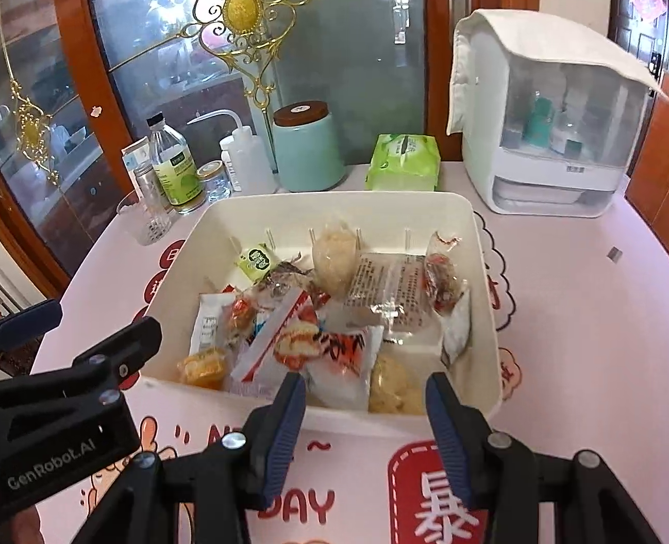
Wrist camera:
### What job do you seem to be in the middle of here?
I seem to be picking up or sorting small packaged items in a bin on a table.

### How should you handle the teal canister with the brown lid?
Grip the body, keep it upright

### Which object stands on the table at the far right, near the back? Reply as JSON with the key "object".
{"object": "white storage cabinet with a clear front and a cloth cover on top"}

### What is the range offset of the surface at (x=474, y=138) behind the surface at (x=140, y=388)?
3.4 inches

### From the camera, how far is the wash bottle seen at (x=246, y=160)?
18.7 inches

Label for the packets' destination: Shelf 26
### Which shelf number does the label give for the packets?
The label says the packets go on shelf 26.

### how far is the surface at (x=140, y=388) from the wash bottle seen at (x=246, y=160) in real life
14.5 inches

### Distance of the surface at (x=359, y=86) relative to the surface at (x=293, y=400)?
21.4 inches

